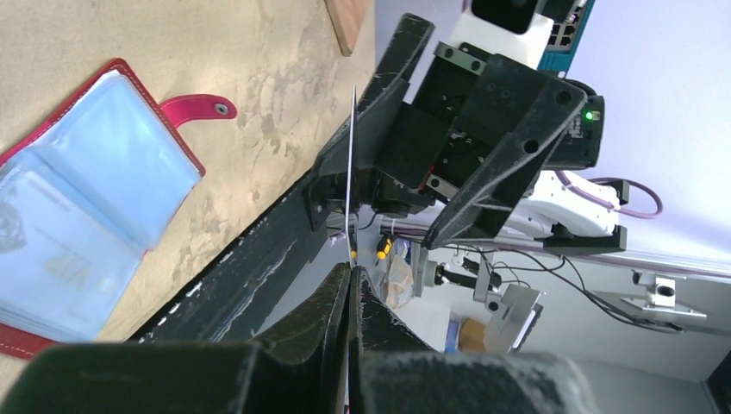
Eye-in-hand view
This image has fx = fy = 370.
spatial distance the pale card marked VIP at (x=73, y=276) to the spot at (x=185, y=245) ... 9.8 cm.
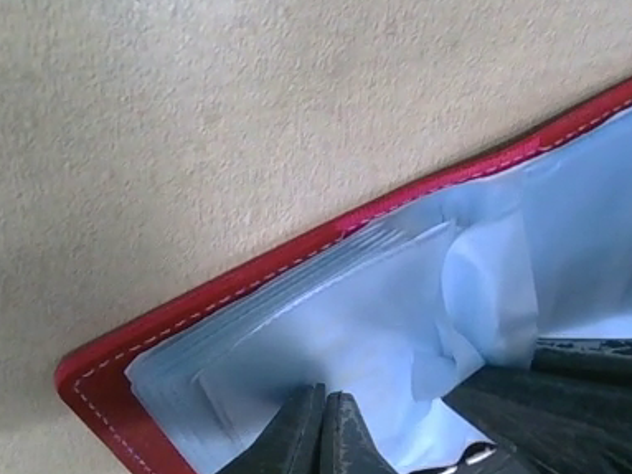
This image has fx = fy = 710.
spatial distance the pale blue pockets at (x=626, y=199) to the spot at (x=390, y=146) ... 6.5 cm.
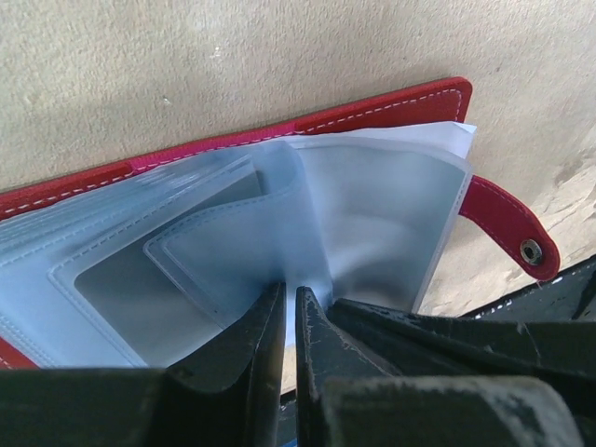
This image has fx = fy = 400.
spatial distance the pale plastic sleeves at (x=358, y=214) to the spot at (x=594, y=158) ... 14.0 cm.
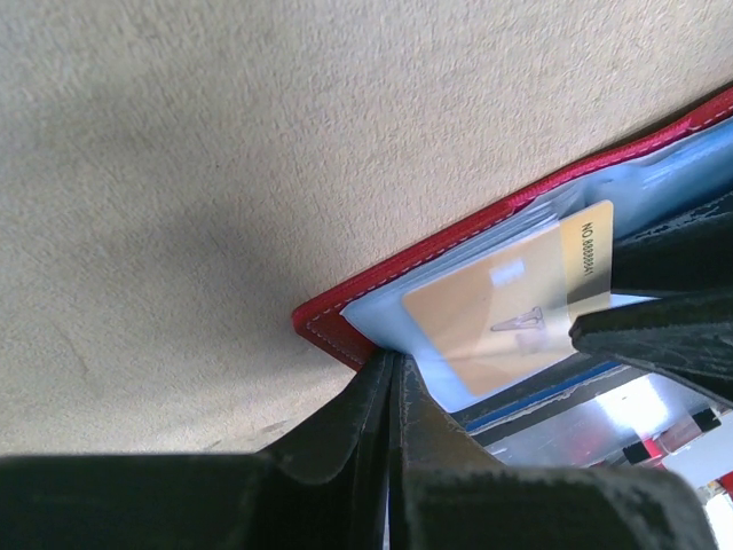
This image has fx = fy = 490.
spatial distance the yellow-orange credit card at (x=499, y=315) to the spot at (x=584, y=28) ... 8.1 cm.
